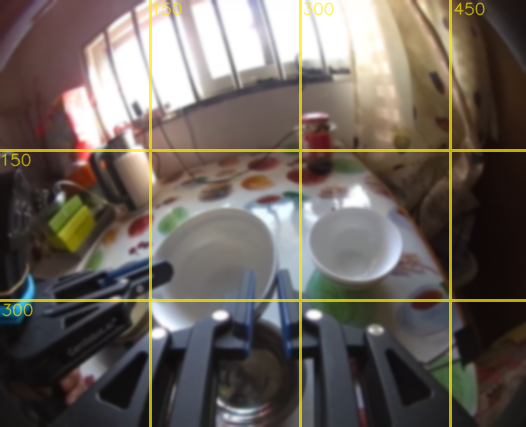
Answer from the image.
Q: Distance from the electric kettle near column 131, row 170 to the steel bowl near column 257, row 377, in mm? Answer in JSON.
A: {"result_mm": 542}
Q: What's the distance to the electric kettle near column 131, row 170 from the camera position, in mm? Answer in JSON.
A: {"result_mm": 451}
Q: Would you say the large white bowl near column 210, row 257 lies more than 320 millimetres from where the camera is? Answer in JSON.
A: {"result": false}
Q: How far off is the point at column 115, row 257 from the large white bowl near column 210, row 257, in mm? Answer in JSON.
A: {"result_mm": 370}
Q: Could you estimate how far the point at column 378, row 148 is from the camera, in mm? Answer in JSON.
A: {"result_mm": 456}
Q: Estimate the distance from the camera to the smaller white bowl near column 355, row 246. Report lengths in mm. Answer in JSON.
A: {"result_mm": 240}
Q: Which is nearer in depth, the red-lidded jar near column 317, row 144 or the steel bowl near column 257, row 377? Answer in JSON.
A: {"result": "steel bowl"}
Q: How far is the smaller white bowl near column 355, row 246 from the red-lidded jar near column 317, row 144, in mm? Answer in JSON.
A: {"result_mm": 256}
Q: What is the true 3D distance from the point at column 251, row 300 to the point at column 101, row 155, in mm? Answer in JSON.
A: {"result_mm": 530}
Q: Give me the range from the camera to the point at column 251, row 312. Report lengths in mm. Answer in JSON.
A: {"result_mm": 86}
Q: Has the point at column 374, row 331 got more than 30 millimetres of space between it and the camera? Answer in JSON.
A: {"result": true}
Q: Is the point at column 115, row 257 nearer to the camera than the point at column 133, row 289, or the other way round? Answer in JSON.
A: {"result": "point at column 133, row 289"}
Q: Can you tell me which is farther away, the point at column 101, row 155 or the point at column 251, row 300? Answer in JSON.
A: {"result": "point at column 101, row 155"}
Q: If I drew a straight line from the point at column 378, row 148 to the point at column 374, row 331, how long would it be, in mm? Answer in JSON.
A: {"result_mm": 537}
